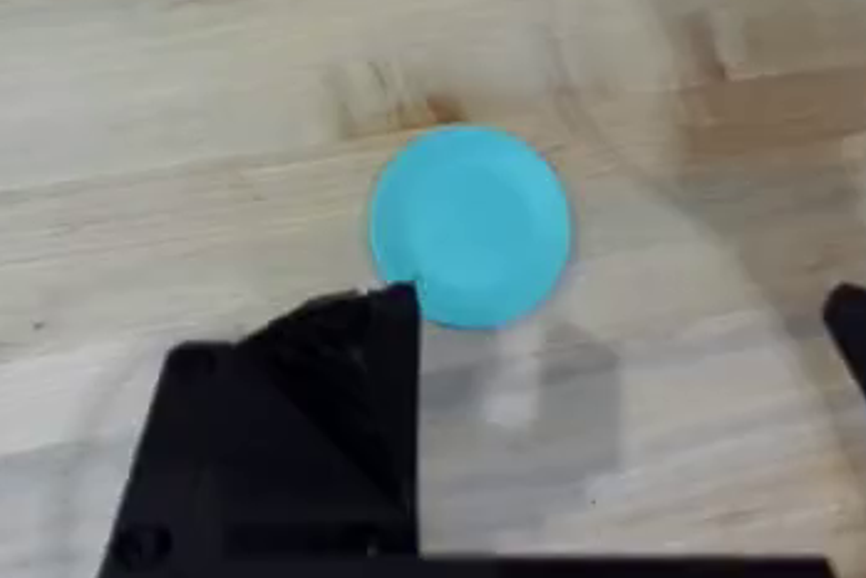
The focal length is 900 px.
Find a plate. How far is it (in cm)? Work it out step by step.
Location: (467, 222)
Edge pixels: (370, 228), (569, 228)
Size in the image = 569 - 370 = 199 px
True size: about 11.3 cm
Depth = focal length * true size / size in the image = 900 * 11.3 / 199 = 51.1 cm
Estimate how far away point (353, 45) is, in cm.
52.4
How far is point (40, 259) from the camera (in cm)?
48.7
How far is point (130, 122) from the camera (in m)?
0.503
